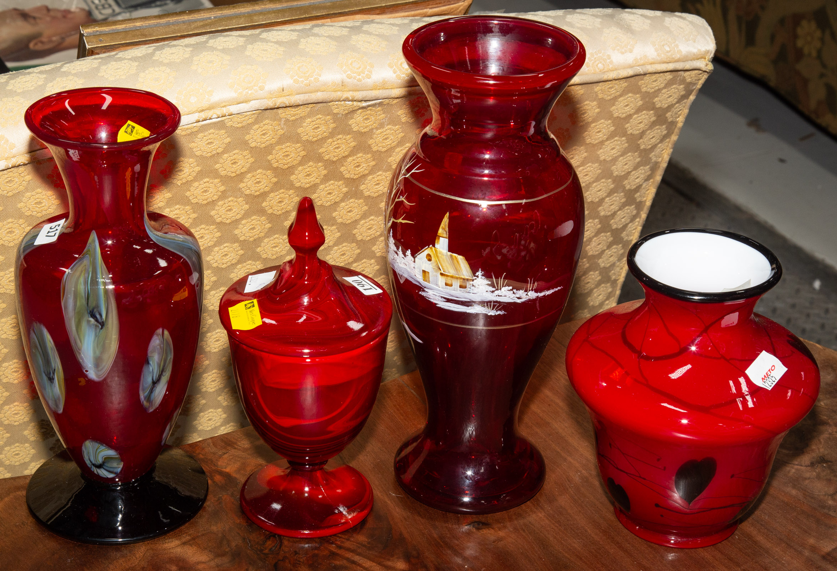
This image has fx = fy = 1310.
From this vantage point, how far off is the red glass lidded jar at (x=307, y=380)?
Approximately 84.1 centimeters.
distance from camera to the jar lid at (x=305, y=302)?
Approximately 85.5 centimeters.
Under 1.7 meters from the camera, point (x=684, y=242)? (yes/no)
Yes.
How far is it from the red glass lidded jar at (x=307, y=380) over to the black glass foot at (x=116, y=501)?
Approximately 17.7 centimeters.
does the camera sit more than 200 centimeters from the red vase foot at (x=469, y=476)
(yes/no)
No.
